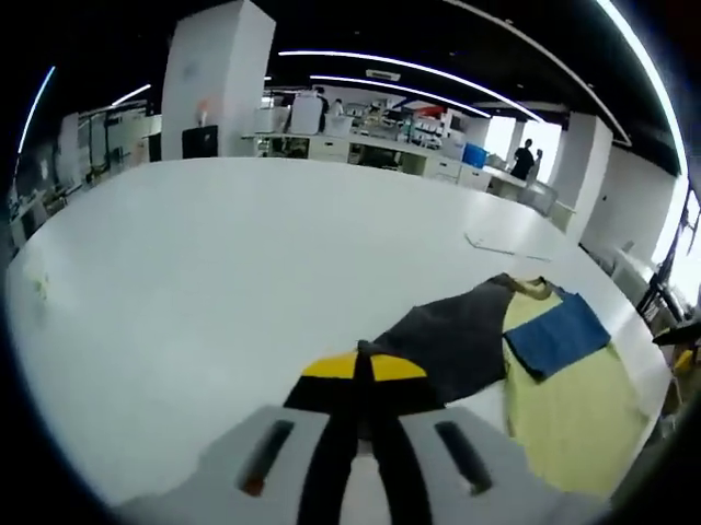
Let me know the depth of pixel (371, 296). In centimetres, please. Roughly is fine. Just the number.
29
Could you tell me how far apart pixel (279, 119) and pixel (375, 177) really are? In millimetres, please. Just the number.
1839
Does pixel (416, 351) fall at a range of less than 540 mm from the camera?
Yep.
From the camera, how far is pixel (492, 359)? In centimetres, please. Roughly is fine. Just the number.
21
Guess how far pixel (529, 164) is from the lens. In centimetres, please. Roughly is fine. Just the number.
368
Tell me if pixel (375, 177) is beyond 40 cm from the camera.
Yep.
